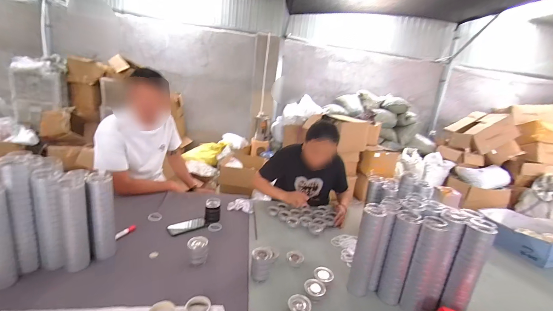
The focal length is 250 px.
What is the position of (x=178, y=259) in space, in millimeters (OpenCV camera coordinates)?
(-335, 358, 847)

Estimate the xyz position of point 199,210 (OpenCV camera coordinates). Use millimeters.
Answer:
(-366, 261, 1176)

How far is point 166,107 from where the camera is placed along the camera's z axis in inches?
52.52

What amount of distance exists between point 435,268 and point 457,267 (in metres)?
0.054

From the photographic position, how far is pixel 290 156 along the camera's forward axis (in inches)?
53.01

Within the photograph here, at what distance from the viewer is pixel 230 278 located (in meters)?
0.796

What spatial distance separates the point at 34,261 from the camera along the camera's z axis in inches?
28.71

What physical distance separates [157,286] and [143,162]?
0.798 meters

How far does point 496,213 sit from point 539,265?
335mm

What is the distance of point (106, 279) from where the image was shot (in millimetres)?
745

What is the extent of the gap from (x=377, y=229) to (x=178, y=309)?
1.987 ft

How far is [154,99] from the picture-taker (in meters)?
1.255

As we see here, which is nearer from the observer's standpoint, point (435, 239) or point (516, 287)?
point (435, 239)

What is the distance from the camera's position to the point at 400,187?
118.1 centimetres

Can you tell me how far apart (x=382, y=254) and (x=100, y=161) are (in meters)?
1.282

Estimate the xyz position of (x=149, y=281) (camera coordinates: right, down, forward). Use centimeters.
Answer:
(-38.6, 38.3, 75.2)

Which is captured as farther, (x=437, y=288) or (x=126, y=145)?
(x=126, y=145)

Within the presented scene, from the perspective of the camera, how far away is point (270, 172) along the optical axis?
1.397 meters

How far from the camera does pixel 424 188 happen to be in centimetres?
103.2

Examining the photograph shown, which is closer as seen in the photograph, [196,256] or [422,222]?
[422,222]

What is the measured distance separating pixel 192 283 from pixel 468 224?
0.820m

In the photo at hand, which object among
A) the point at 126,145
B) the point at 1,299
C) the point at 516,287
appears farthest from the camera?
the point at 126,145

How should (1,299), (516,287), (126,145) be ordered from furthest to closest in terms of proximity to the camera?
(126,145) > (516,287) > (1,299)
